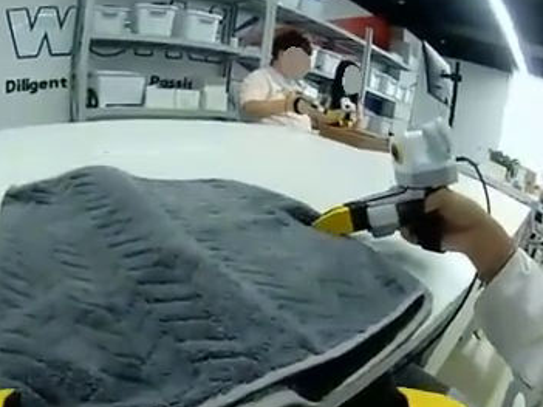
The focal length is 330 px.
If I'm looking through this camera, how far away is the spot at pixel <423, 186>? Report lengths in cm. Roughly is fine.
34 cm.
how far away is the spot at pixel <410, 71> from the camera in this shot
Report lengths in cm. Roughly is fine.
464 cm.
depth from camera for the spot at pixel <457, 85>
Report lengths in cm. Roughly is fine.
195 cm.
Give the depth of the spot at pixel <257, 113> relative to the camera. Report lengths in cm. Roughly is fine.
175 cm.
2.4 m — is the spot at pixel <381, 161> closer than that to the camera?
Yes.
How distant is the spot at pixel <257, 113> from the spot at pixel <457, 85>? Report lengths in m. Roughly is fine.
1.48 m.
